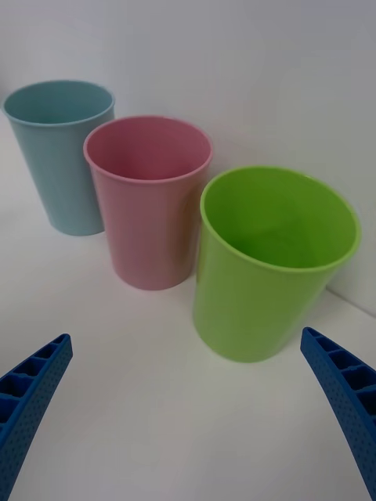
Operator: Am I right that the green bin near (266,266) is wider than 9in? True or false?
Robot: False.
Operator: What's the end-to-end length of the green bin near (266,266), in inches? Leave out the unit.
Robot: 10.1
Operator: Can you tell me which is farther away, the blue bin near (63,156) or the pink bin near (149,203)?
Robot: blue bin
